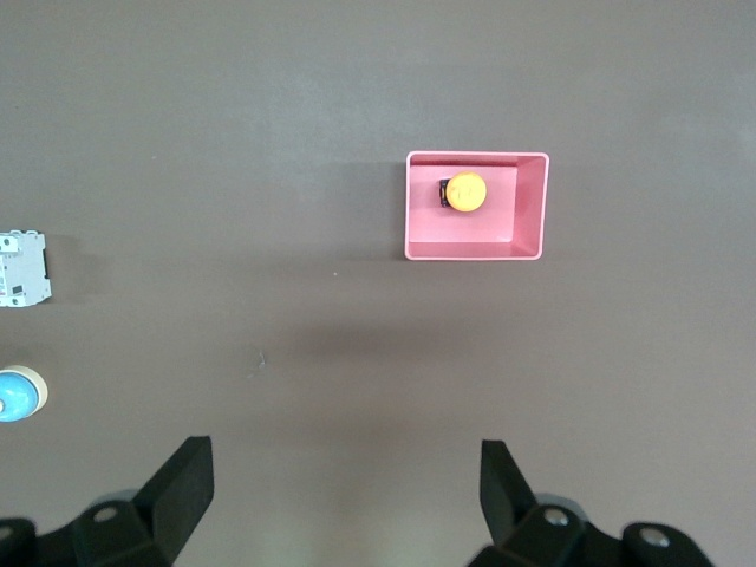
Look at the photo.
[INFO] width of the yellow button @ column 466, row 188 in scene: 0.039 meters
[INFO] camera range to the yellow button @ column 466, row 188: 0.444 meters
